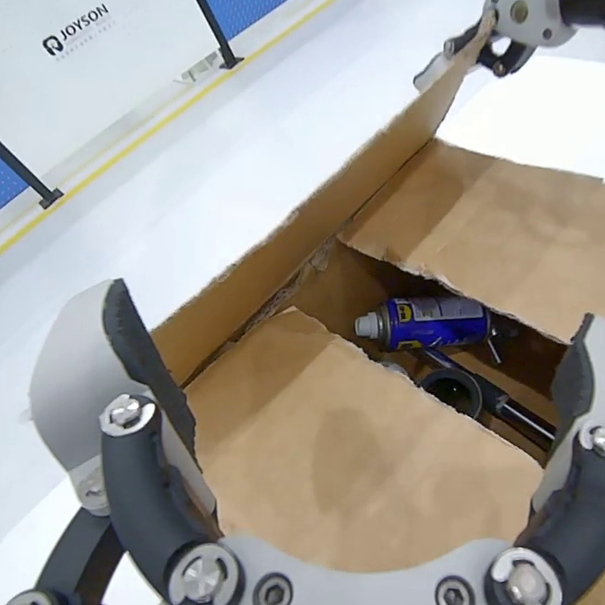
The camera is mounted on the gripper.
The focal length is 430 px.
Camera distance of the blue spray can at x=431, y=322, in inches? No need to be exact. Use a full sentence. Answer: The estimated depth of the blue spray can at x=431, y=322 from the camera is 14 in.
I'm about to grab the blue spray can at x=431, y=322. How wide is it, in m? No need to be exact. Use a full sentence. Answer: To fit around the blue spray can at x=431, y=322, the fingers should spread 0.04 m.
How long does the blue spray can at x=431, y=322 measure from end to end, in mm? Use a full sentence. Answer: The actual length of the blue spray can at x=431, y=322 is close to 116 mm.
